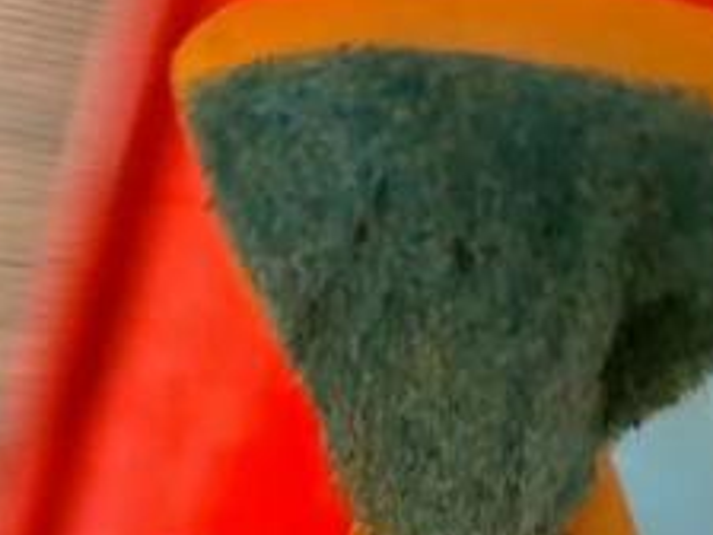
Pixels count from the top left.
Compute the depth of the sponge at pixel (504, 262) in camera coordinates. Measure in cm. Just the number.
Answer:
7.7
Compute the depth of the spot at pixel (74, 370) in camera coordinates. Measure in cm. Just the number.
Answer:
20.0
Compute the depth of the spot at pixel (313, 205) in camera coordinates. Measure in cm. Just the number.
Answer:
7.9
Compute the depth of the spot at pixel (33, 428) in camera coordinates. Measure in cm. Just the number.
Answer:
20.2
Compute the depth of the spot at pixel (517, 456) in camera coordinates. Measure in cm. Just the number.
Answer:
7.8
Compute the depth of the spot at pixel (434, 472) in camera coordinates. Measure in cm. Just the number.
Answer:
7.8
